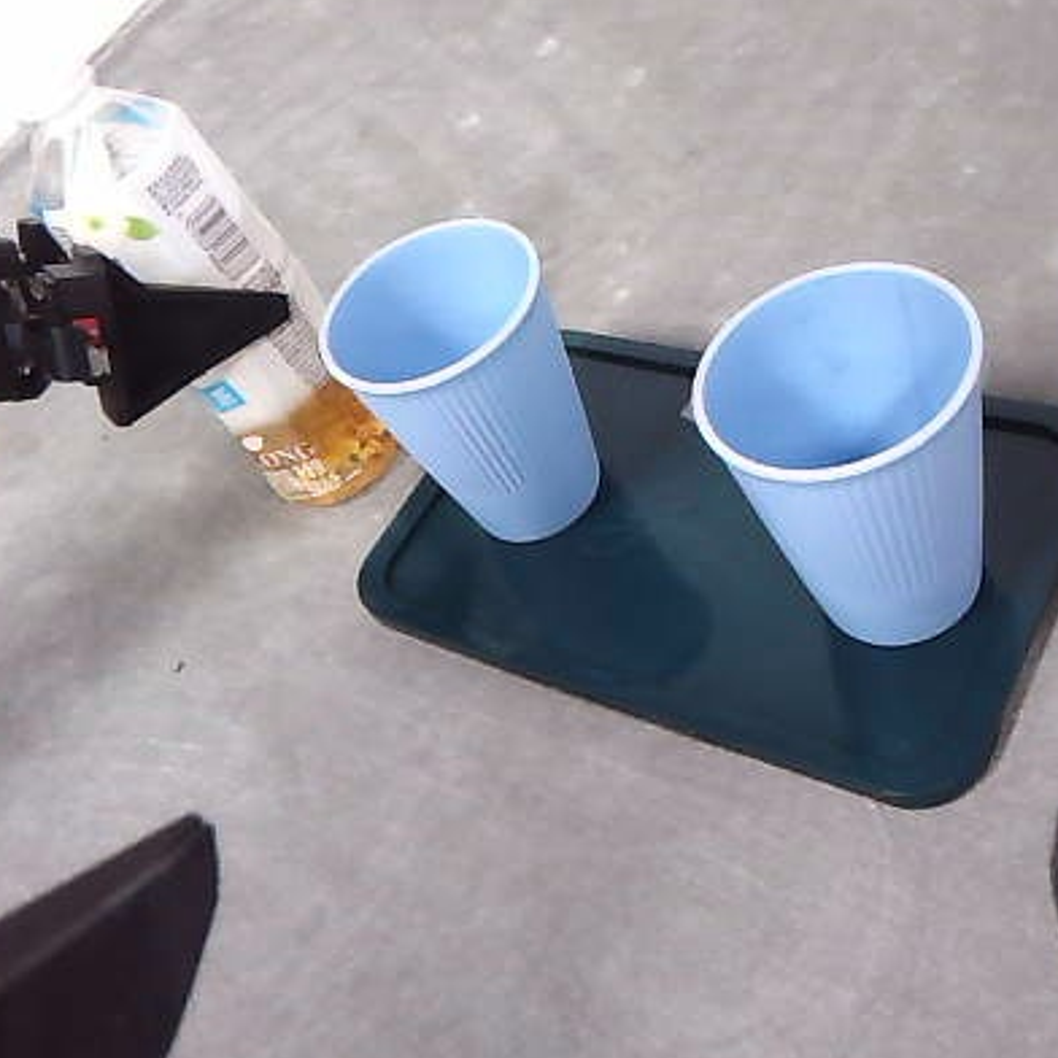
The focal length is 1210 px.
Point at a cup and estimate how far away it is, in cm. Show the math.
Location: (838, 406)
Edges: (836, 268), (836, 624)
Size in pixels = 624 - 268 = 356 px
Real size: about 11.6 cm
Distance from the camera = focal length * real size / size in pixels = 1210 * 11.6 / 356 = 39.4 cm
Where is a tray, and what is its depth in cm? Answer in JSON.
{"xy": [662, 608], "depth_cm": 44.9}
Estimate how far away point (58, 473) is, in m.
0.62
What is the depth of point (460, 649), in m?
0.47
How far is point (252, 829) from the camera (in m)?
0.45
